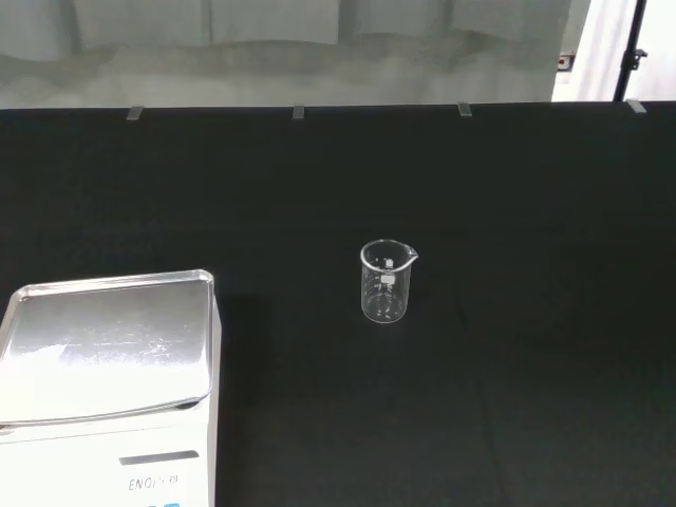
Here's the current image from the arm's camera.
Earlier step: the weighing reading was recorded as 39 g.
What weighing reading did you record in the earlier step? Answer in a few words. It was 39 g.
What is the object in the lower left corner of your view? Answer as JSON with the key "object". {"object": "scale"}
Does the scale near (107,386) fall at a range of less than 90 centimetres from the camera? Yes
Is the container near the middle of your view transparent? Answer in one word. Yes
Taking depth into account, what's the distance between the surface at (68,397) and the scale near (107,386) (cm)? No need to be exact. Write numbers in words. Three centimetres
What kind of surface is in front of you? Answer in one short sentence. It is a flat surface with a plain black covering.
